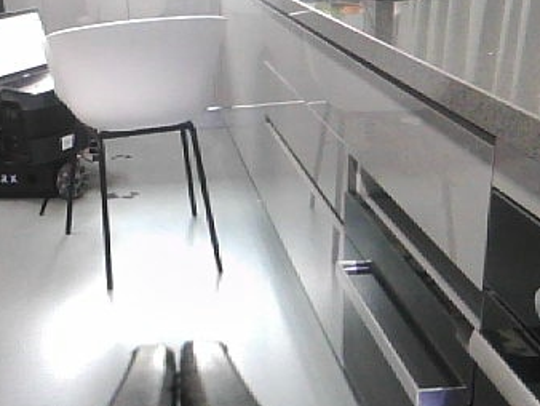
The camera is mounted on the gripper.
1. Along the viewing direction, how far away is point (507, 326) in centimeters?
Approximately 89 cm.
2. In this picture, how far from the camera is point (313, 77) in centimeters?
Approximately 177 cm.
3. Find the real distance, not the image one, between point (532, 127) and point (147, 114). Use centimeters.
Approximately 167 cm.
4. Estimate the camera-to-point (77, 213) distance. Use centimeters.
Approximately 298 cm.
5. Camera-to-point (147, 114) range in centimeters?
Approximately 232 cm.
